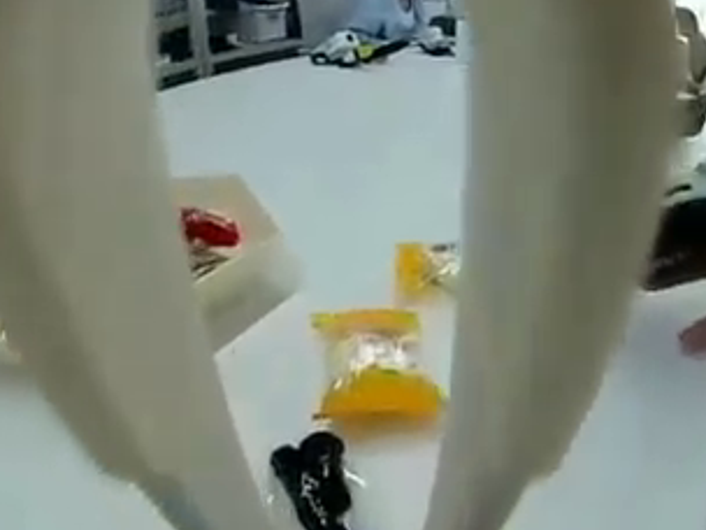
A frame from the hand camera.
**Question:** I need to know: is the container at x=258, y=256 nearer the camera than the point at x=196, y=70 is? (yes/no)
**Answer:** Yes

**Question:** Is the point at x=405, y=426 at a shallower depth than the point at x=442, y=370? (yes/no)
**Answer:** Yes

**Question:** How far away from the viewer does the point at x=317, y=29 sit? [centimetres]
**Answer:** Approx. 236.4cm

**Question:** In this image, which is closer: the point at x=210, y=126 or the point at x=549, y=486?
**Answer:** The point at x=549, y=486

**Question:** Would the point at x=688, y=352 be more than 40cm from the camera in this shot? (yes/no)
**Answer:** No

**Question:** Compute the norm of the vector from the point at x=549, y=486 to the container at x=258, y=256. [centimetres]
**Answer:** Approx. 17.9cm

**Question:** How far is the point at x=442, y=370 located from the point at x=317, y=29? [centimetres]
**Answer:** Approx. 252.2cm

